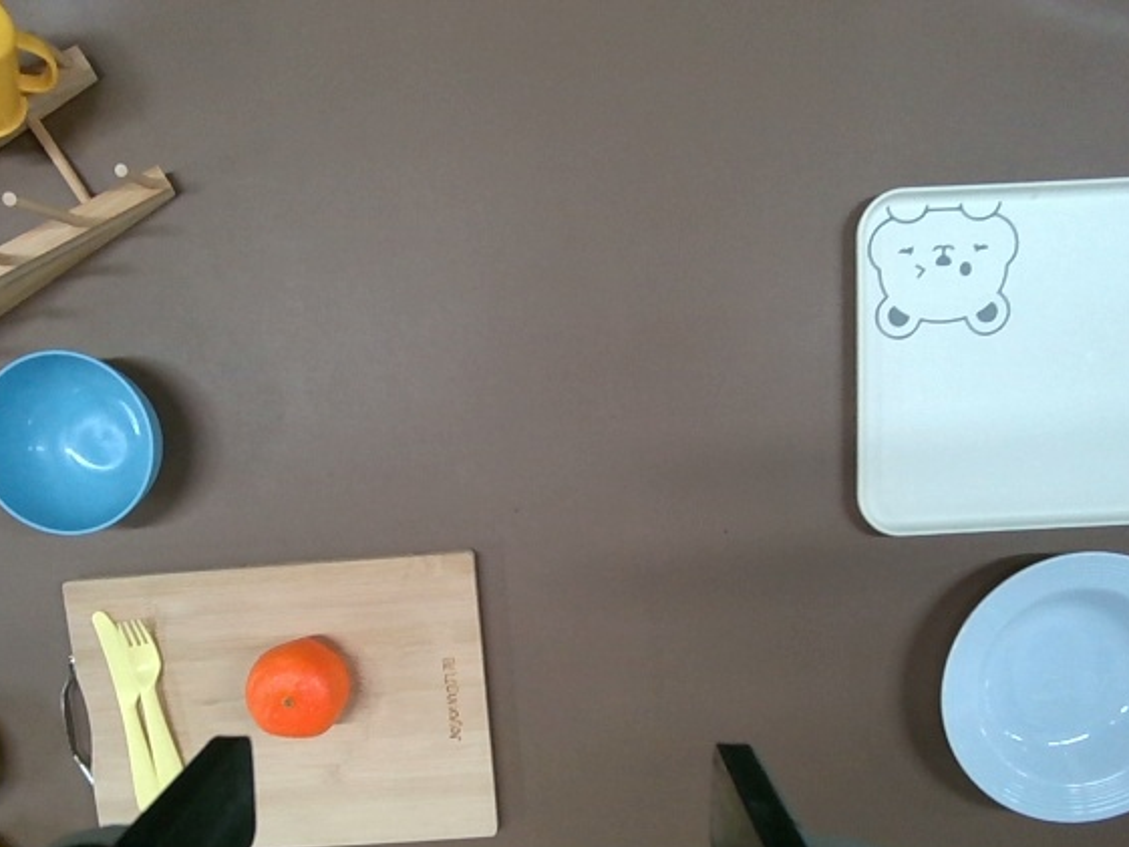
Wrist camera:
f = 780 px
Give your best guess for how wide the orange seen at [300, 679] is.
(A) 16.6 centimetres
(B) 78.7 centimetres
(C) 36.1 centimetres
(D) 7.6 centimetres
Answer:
(D)
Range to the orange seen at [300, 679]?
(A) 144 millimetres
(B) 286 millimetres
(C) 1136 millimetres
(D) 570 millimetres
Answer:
(D)
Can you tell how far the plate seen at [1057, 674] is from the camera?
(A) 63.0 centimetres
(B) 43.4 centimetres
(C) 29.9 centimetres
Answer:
(A)
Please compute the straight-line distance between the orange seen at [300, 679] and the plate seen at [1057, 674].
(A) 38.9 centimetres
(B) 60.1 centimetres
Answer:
(B)
